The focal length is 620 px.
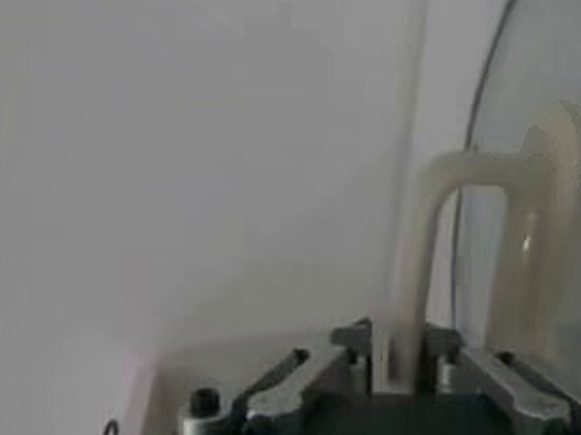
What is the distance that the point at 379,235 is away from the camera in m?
0.502

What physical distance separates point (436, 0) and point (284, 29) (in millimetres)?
107

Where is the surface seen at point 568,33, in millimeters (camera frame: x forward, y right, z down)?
(211, 101, -67)

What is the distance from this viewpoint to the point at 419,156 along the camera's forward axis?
43.3 centimetres

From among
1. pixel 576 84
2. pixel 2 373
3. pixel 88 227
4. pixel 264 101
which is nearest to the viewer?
pixel 576 84

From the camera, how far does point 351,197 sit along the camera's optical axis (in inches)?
19.16

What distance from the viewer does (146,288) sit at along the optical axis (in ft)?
1.693

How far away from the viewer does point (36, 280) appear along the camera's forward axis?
510 mm

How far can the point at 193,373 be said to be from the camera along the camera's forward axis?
1.814ft

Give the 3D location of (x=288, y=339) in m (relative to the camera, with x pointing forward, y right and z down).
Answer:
(0.542, 0.000, 0.103)

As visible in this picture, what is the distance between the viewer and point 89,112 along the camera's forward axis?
0.455 metres

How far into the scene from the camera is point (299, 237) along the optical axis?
500mm

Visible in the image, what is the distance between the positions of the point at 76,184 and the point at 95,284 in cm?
8.5

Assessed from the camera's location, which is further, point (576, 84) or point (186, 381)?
point (186, 381)

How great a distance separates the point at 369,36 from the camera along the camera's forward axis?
0.434m

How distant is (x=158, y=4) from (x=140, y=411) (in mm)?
299

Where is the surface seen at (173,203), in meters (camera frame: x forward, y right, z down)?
(0.486, -0.087, -0.011)

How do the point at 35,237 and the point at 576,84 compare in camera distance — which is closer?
the point at 576,84

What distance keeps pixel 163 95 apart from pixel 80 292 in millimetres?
175

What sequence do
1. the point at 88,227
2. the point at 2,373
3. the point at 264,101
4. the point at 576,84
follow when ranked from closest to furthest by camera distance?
the point at 576,84, the point at 264,101, the point at 88,227, the point at 2,373

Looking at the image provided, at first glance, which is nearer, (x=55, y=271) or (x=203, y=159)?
(x=203, y=159)

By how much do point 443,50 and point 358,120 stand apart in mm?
99

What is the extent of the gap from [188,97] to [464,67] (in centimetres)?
20.4
